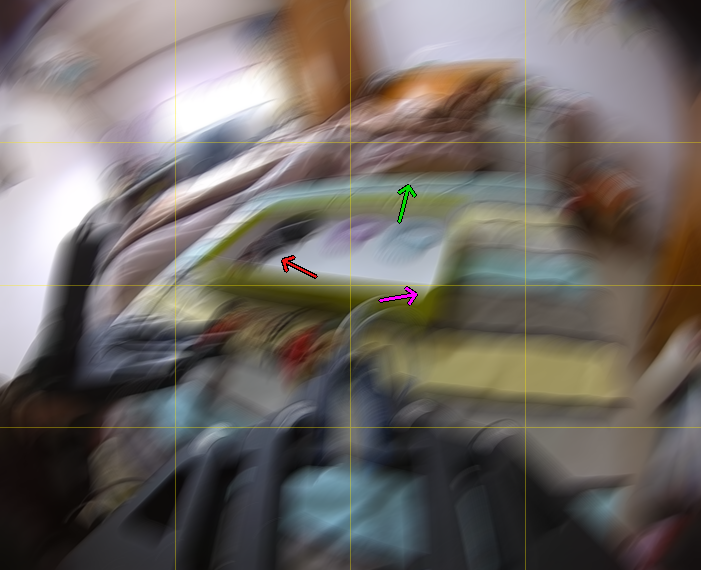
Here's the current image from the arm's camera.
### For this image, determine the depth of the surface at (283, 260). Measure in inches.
12.1

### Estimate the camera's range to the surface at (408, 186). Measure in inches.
15.7

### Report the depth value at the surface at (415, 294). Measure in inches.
6.8

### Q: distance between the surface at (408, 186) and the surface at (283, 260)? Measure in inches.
9.3

